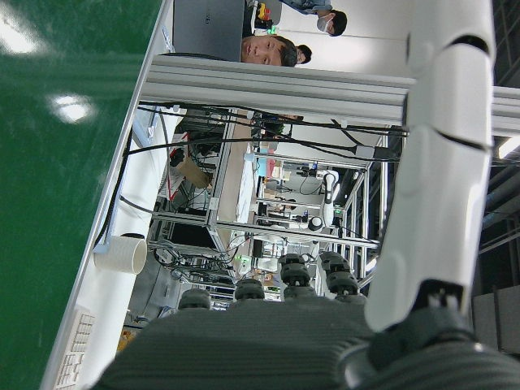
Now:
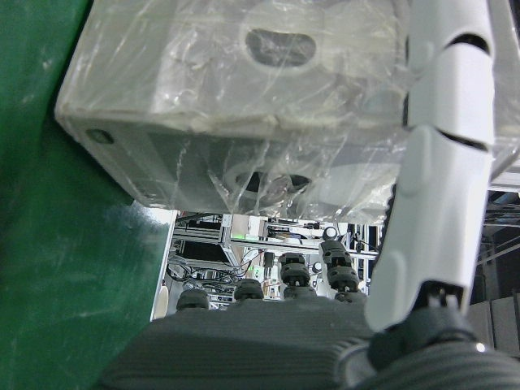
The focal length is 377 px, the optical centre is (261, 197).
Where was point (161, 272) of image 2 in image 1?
[118, 151]
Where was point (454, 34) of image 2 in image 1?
moved
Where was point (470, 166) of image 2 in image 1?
moved
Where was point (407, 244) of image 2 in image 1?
on the gripper
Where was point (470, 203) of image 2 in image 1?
on the gripper
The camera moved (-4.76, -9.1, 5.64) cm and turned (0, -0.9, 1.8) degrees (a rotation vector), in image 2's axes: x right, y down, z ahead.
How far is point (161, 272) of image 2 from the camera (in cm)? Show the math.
In image 1: (118, 151)
Lens distortion: small
Corrected for the turn = (118, 151) rotated by (0, 0.9, -1.8) degrees = (123, 156)
Parallax in y = 156 - 272 = -116 px
Pixels from centre = 156 - 197 = -41 px
Depth = (focal length · move down - pixels from centre · move ahead) / parallax = (377 · (-9.1) - (-41) · 5.64) / (-116) = (-3430.7 - (-231.24)) / (-116) = -3199.46 / (-116) = 27.6 cm
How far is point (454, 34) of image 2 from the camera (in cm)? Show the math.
In image 1: it moved, so can't triangulate
Depth by eye ≈ 8.4 cm
